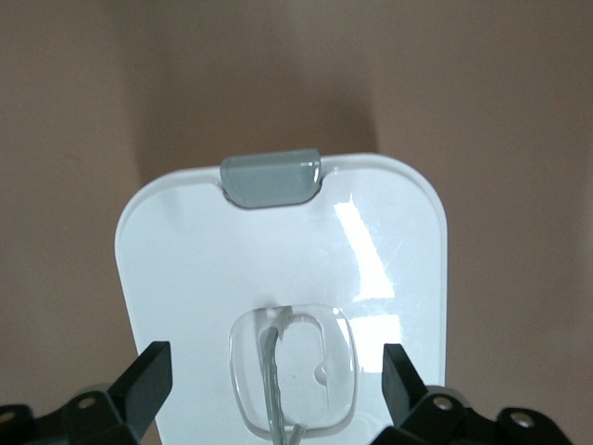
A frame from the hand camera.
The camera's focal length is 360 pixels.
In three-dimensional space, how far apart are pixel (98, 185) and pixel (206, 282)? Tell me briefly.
218 millimeters or so.
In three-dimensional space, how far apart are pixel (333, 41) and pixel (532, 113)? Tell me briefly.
223 millimeters or so.
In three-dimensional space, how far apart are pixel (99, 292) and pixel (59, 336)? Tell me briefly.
83 millimeters or so.
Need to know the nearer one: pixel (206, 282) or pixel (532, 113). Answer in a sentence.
Pixel (206, 282) is nearer.
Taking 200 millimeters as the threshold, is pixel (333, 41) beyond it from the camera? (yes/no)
Yes
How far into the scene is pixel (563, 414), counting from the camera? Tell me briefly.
Somewhere near 481 millimeters.
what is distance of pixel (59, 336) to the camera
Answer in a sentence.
Its depth is about 437 millimeters.
